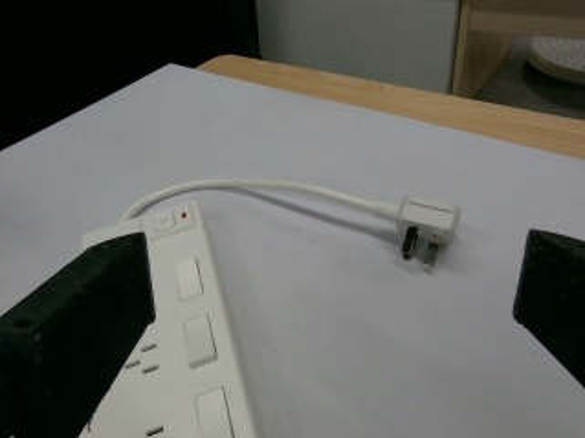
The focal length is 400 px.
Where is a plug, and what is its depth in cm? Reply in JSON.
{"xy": [426, 217], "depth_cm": 23.7}
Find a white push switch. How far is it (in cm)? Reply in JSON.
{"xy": [211, 402], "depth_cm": 18.0}
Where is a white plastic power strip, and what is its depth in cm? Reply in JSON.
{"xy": [176, 398], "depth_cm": 18.4}
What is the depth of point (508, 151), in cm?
32.4
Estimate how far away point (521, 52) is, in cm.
177.0
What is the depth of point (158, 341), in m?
0.21
